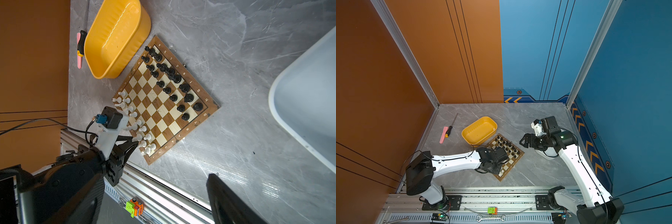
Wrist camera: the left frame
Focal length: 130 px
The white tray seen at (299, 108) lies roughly two hundred sixty-three millimetres from the fingertips.
